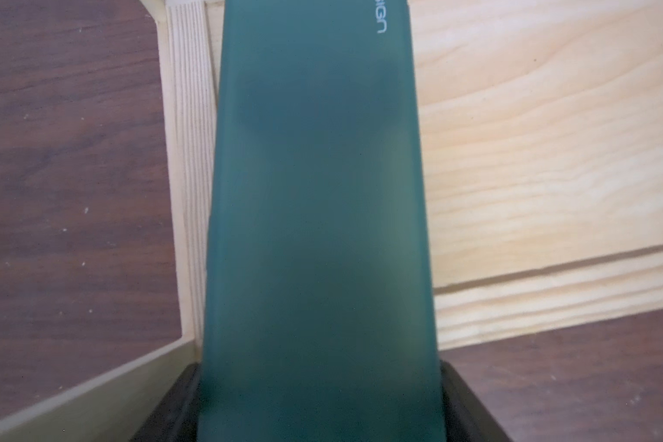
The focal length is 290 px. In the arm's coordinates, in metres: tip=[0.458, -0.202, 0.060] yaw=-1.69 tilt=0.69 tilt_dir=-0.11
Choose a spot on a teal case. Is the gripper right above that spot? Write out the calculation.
Teal case: pixel (338, 42)
Spot straight below the gripper: (329, 334)
Gap right in the image ≈ 0.004 m
Gap up in the image ≈ 0.102 m
Image right, in the arm's axes = (cos(yaw), sin(yaw)) = (cos(-1.69), sin(-1.69)) = (-0.119, -0.993)
Image up, in the arm's axes = (-sin(yaw), cos(yaw)) = (0.993, -0.119)
Move = gap right × image right + gap up × image up = 0.004 × (-0.119, -0.993) + 0.102 × (0.993, -0.119) = (0.101, -0.016) m
Goal = tip + move = (0.458, -0.202) + (0.101, -0.016) = (0.559, -0.218) m
Distance to move = √(0.101² + (-0.016)²) = 0.102 m
Lined up (within 0.02 m)? 0.102 ≥ 0.02, so no
